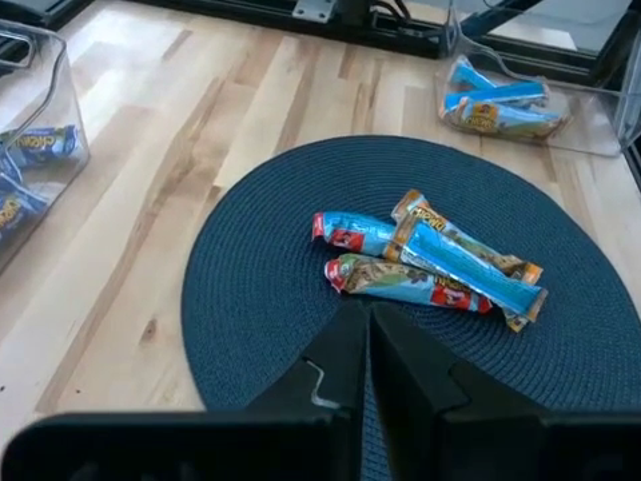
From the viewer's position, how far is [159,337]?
1.018ft

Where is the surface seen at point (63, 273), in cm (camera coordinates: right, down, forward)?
(-19.9, 2.5, 33.5)

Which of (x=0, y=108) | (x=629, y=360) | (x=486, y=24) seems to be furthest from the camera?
(x=486, y=24)

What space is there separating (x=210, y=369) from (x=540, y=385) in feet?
0.784

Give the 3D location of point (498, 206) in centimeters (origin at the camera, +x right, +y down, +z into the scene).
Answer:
(17.9, -3.4, 43.1)

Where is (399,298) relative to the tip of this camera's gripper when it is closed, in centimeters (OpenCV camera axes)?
(5.1, 2.6, 23.4)

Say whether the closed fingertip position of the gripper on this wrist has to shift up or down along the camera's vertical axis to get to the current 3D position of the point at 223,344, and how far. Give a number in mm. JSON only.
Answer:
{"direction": "down", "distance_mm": 54}

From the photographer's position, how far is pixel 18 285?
1.063 ft

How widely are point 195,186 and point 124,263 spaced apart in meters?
0.100

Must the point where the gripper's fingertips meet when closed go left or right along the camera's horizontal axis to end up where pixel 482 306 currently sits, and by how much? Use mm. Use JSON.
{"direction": "right", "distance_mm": 115}

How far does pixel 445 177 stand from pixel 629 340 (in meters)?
0.218

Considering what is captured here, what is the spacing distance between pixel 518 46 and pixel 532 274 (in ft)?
1.441

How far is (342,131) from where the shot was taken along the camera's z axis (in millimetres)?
483

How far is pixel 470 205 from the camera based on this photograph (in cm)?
42.8

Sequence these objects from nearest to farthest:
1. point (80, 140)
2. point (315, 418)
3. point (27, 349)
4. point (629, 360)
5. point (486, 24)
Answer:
point (315, 418), point (27, 349), point (629, 360), point (80, 140), point (486, 24)

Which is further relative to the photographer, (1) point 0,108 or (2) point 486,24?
(2) point 486,24

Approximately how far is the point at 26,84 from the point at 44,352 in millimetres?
334

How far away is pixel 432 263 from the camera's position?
0.334 metres

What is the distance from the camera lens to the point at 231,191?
40.5 centimetres

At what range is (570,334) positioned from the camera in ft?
1.130

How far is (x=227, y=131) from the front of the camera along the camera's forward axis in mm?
461

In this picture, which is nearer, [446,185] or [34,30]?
[34,30]

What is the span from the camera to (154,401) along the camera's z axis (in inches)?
11.10

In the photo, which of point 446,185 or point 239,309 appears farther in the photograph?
point 446,185

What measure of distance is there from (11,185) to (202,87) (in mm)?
233

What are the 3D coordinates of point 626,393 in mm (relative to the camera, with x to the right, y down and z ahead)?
(230, 115, 317)

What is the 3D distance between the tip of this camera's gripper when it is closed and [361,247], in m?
0.253
